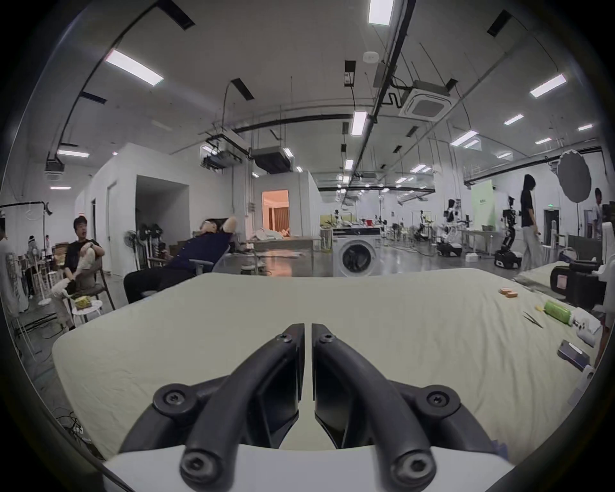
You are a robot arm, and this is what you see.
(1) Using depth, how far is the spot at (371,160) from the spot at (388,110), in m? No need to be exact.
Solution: 3.3 metres
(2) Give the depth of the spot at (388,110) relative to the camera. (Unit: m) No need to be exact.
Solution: 5.0 metres
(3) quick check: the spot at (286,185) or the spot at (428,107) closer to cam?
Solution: the spot at (428,107)
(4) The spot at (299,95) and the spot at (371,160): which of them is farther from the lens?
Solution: the spot at (371,160)
